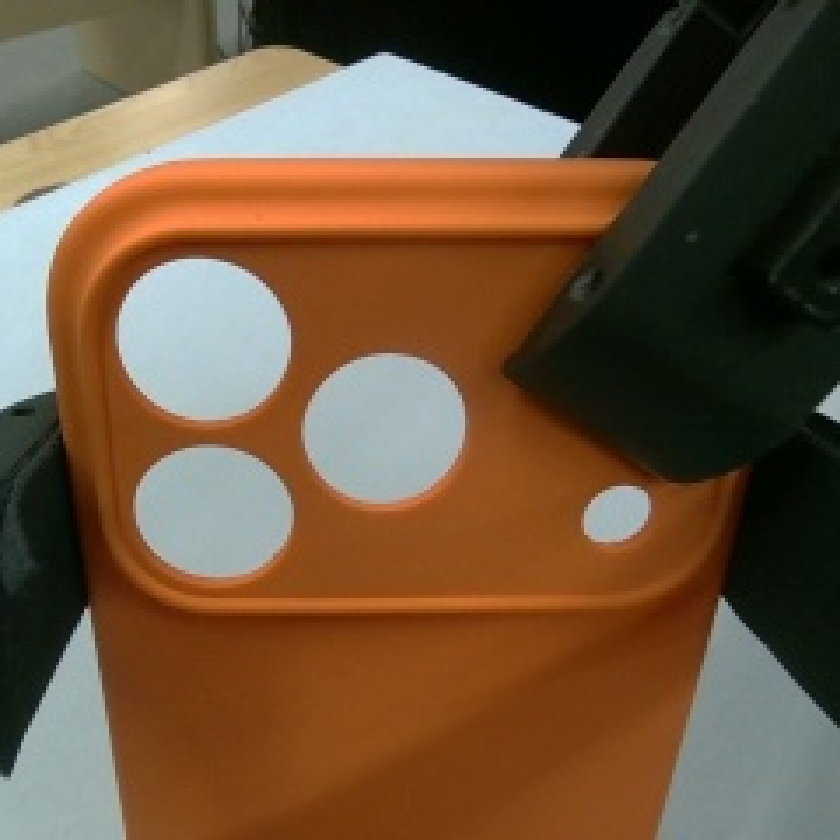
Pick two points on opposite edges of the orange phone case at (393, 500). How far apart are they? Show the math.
Actual size ≈ 6.7 cm
Opposite edges: (78, 500), (736, 500)
Size in the image = 736 - 78 = 658 px
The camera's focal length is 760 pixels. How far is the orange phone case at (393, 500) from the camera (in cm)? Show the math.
Distance = focal length * actual size / size in the image = 760 * 6.7 / 658 = 7.7 cm
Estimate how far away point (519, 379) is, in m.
0.071
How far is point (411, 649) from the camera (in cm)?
8.5
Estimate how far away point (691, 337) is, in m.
0.061
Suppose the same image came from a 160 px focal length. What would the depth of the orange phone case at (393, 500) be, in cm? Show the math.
Distance = focal length * actual size / size in the image = 160 * 6.7 / 658 = 1.6 cm
